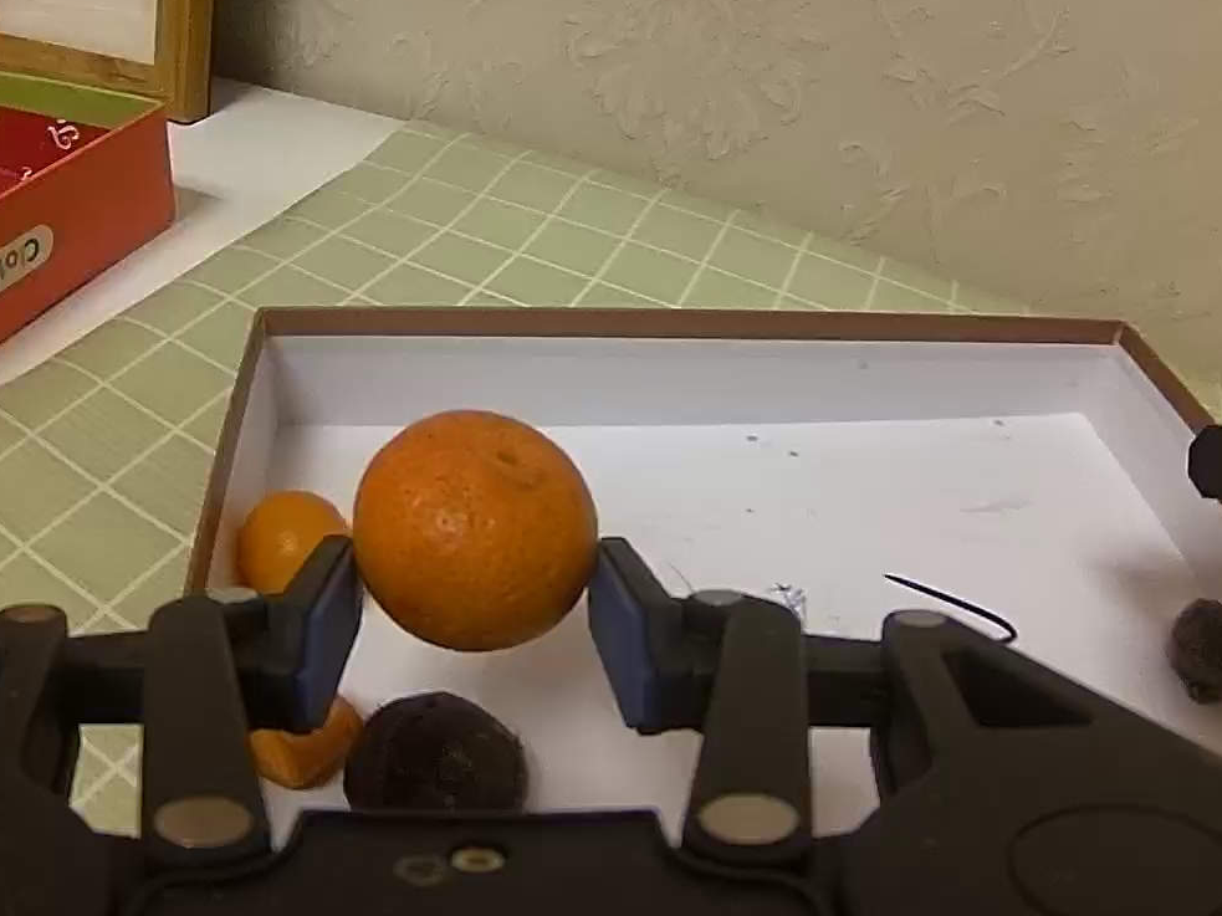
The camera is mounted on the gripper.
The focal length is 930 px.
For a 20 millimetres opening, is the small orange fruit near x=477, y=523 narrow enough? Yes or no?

No.

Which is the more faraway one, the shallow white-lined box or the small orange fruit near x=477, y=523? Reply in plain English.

The shallow white-lined box, it's more distant.

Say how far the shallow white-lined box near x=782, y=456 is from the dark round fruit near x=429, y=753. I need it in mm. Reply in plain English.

My estimate is 170 millimetres.

